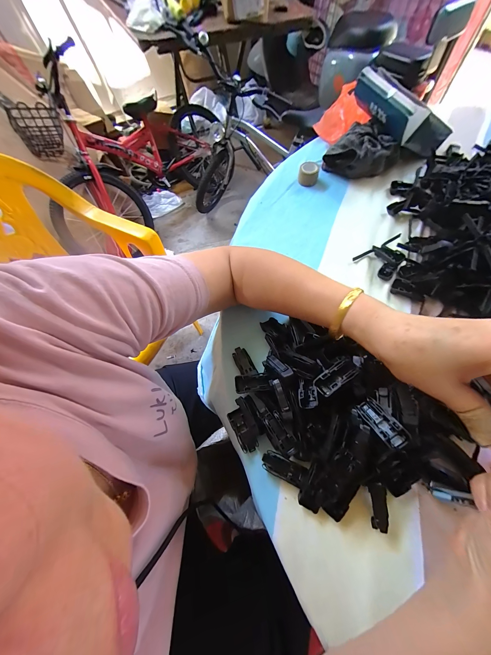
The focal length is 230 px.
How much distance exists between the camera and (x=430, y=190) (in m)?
0.445

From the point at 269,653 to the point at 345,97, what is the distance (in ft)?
3.221

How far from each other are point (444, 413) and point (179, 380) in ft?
1.646

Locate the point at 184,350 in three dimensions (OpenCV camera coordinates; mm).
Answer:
(-319, 120, 1197)

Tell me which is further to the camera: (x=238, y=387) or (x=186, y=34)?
(x=186, y=34)

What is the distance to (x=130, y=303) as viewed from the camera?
0.202 meters

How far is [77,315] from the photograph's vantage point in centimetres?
16.7

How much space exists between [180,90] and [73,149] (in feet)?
3.892

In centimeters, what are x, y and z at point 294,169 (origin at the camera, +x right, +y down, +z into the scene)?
(10.1, -32.9, 47.8)

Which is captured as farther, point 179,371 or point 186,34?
point 186,34

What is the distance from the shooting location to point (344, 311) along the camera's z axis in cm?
20.9

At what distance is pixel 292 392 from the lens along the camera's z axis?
25.2 cm

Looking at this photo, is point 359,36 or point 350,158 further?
point 359,36

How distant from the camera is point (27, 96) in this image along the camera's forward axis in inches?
47.06

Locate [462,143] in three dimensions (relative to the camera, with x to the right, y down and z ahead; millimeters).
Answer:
(488, -412, 517)

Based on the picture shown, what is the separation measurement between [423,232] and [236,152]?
1.914m

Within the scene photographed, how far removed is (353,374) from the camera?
0.739 ft

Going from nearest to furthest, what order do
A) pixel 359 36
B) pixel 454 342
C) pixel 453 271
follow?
pixel 454 342 < pixel 453 271 < pixel 359 36

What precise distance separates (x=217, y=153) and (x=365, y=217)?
4.186 feet

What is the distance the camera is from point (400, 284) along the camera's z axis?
0.337 metres

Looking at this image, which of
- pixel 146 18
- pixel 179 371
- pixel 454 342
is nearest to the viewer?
pixel 454 342

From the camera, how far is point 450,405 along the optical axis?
16.9 cm

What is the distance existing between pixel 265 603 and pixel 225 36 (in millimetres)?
2094
